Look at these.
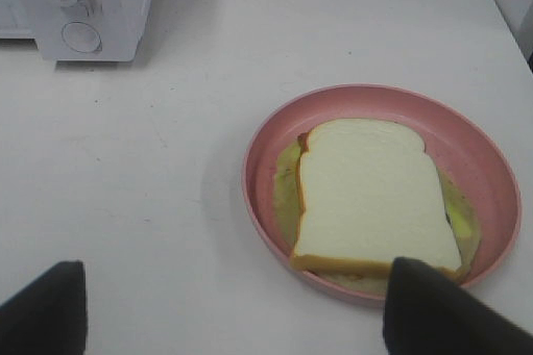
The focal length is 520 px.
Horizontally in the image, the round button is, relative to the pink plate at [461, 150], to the left.
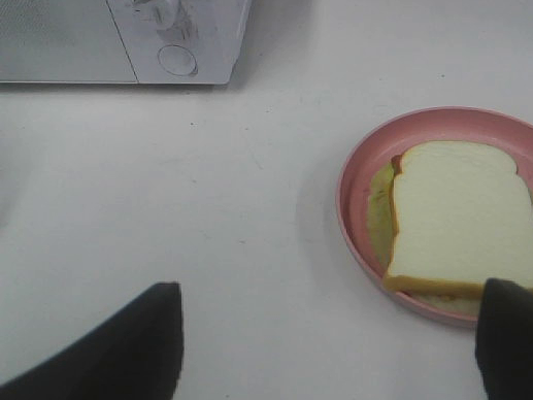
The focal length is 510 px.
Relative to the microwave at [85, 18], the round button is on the right in the image.
